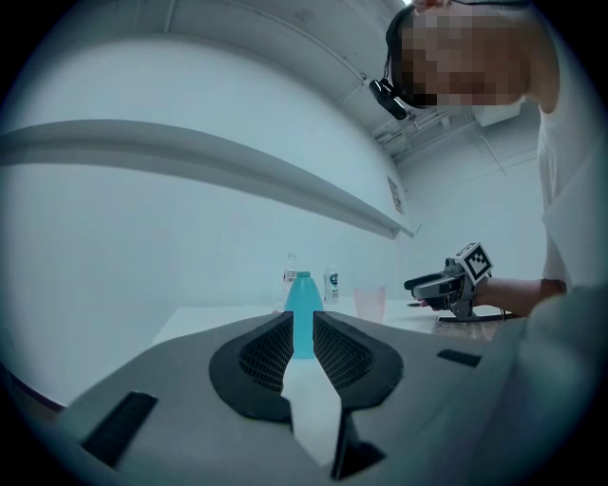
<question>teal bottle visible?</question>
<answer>Yes.</answer>
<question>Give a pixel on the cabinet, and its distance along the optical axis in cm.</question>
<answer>There isn't a cabinet in this view.</answer>
